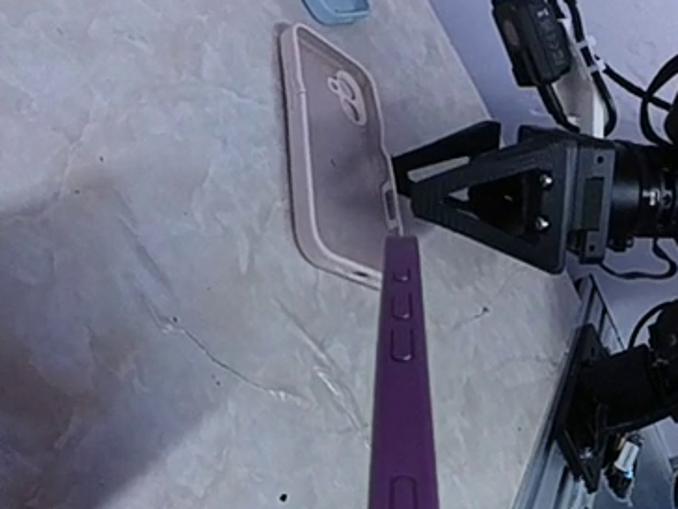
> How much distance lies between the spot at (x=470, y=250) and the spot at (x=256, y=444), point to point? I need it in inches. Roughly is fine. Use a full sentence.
The actual distance between the spot at (x=470, y=250) and the spot at (x=256, y=444) is close to 11 in.
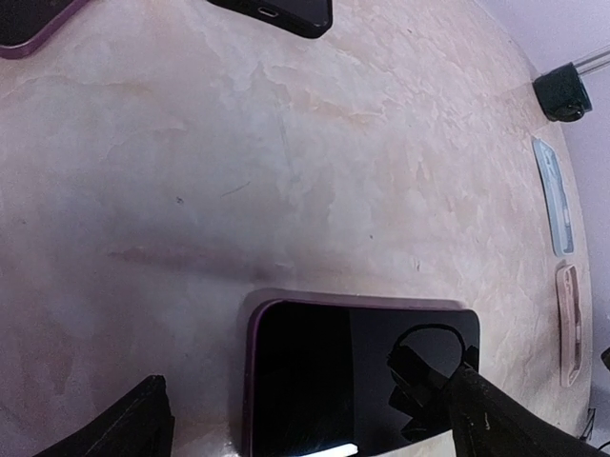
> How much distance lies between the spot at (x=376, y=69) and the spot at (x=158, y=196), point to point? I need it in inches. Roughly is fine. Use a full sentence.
The actual distance between the spot at (x=376, y=69) and the spot at (x=158, y=196) is close to 6 in.
